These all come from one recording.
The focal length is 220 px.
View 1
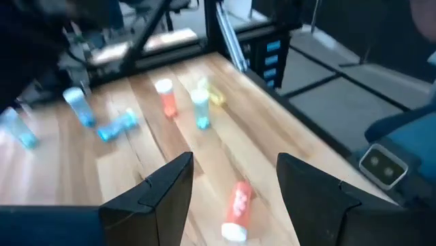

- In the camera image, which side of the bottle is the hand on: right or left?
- Right
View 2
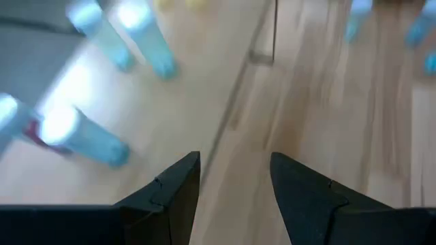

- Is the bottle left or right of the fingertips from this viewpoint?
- Left
